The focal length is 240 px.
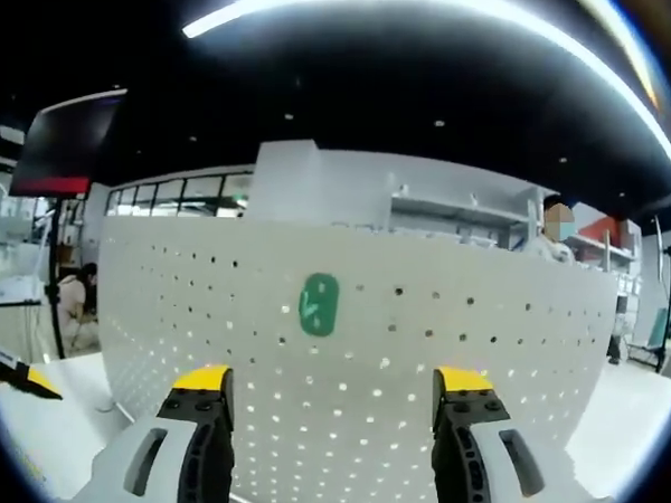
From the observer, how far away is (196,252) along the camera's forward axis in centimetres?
19.4

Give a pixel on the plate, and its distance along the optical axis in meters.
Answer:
[418, 364], 0.143 meters

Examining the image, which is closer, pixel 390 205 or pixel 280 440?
pixel 280 440

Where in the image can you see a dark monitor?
(66,141)

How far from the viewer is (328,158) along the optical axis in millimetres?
2738

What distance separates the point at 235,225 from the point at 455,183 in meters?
2.768

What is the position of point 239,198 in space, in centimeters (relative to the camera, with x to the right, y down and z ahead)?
(-146.7, -82.8, 337.9)

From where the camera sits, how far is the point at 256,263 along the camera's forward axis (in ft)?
0.582

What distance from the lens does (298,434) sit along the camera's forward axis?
6.19 inches

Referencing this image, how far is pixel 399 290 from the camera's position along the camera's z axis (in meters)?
0.152

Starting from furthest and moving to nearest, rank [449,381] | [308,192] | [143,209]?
[143,209]
[308,192]
[449,381]

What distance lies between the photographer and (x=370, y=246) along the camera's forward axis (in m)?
0.159

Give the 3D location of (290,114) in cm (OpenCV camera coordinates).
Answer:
(-48.5, -149.2, 223.0)

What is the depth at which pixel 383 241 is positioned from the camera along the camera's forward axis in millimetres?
157

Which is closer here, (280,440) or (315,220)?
(280,440)

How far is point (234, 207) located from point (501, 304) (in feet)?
12.257

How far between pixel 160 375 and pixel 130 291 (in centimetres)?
11.7

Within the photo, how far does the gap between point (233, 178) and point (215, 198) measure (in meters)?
0.462

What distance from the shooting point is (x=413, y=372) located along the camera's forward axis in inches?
5.66
